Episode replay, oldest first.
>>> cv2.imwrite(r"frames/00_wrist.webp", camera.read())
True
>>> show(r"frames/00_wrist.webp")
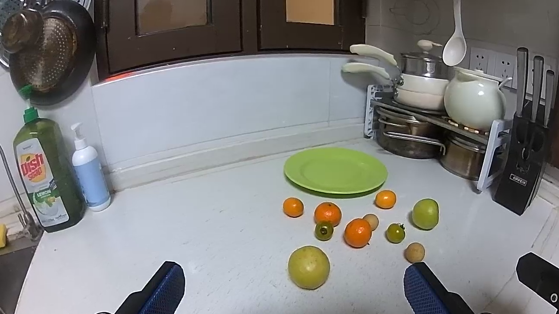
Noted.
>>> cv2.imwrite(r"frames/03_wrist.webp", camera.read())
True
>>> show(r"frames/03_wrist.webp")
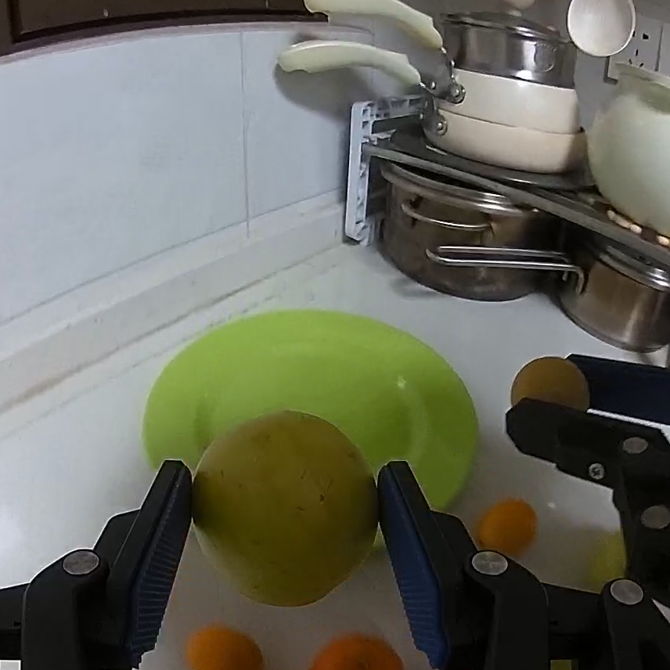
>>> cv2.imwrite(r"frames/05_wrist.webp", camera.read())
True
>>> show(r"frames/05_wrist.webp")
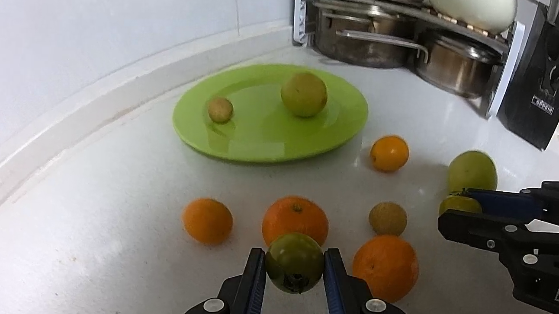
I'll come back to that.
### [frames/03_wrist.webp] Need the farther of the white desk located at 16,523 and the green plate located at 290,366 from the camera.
the green plate

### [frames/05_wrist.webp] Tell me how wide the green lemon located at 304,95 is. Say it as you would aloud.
forty-nine millimetres

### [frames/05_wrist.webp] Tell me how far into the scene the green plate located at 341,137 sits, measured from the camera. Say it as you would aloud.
two hundred forty-two millimetres

